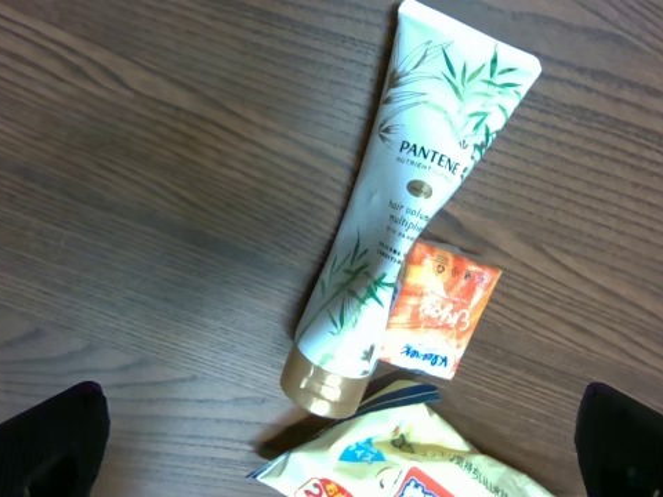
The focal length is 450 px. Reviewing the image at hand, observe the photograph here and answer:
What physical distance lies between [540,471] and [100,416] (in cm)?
35.1

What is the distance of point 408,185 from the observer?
210 mm

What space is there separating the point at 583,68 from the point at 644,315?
0.172 m

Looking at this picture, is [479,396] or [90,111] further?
[479,396]

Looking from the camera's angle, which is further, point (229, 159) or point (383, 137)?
point (229, 159)

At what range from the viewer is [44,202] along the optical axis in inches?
9.50

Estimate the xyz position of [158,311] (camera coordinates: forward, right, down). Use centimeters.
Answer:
(26.7, -10.3, 3.7)

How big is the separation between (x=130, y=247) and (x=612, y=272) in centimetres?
29.8

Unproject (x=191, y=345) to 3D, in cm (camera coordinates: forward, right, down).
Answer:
(27.7, -8.6, 6.0)

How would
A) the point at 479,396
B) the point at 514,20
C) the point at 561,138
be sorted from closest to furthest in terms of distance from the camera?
the point at 514,20
the point at 561,138
the point at 479,396

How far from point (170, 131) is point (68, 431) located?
0.189m

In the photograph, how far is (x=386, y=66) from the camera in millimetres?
235

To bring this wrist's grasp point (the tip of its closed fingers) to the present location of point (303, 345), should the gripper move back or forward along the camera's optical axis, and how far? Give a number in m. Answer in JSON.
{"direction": "forward", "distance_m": 0.142}

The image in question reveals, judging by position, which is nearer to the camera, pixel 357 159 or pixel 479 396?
pixel 357 159

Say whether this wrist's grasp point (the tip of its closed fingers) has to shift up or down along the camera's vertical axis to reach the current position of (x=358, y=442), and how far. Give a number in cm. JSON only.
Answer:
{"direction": "down", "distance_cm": 8.8}

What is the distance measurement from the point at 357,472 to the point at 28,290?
0.222m

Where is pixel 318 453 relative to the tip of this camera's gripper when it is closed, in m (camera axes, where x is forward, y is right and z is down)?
(0.182, -0.008, 0.093)

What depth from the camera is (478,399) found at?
310 mm

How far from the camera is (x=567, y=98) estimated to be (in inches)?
9.83

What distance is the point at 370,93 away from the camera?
0.784ft

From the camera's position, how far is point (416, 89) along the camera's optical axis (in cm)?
21.1

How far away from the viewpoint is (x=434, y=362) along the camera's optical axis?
0.863 ft

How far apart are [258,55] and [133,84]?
0.214 ft

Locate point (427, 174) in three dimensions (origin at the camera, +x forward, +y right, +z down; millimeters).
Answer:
(209, 45, -34)

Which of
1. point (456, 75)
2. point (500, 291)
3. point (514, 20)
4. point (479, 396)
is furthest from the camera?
point (479, 396)

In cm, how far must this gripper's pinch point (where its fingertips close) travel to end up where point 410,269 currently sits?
15.9

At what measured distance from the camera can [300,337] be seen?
0.243 m
